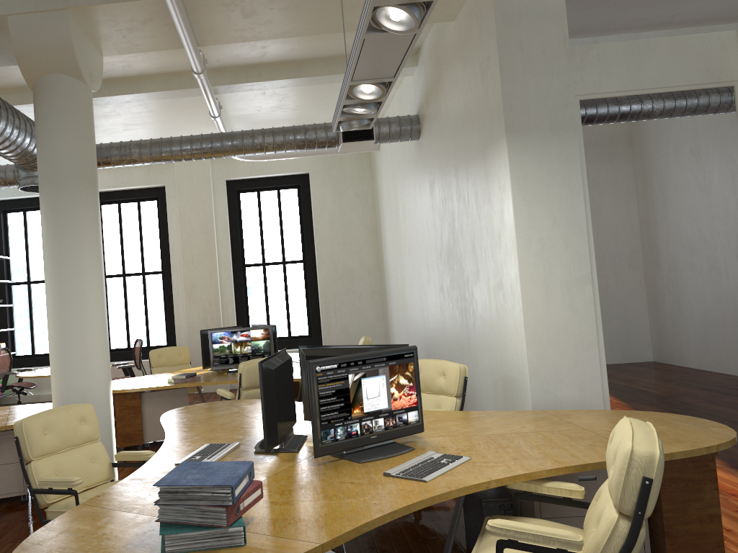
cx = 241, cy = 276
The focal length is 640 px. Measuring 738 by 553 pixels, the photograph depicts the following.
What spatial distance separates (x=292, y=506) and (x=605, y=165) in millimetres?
11385

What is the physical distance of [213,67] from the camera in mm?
7633

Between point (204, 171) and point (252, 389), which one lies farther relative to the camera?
point (204, 171)

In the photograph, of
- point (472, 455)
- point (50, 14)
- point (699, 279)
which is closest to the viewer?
point (472, 455)

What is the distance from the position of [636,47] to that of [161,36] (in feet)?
13.0

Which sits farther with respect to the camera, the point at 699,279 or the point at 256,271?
the point at 256,271

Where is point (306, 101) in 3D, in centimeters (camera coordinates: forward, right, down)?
(926, 95, -253)

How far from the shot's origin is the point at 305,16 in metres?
5.75

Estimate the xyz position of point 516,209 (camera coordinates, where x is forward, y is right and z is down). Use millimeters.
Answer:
(4950, 2130, -516)

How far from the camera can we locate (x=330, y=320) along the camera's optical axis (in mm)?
11873

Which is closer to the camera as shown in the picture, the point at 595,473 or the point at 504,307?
the point at 595,473

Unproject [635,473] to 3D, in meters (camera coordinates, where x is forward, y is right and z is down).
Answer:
(2.30, 1.42, 0.71)

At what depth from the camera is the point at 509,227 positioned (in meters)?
5.06

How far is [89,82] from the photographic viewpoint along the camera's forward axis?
5714 mm

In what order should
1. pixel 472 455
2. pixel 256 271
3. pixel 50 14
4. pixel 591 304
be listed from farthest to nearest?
1. pixel 256 271
2. pixel 50 14
3. pixel 591 304
4. pixel 472 455

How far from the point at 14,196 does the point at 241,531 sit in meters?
11.2

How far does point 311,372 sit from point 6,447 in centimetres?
347

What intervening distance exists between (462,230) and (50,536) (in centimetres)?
504

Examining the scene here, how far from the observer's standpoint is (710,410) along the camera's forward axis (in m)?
7.24

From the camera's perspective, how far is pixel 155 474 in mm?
3419

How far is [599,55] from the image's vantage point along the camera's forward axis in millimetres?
4948

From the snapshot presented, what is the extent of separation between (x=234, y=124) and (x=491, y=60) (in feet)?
17.9

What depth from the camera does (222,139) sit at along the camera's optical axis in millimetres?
7948
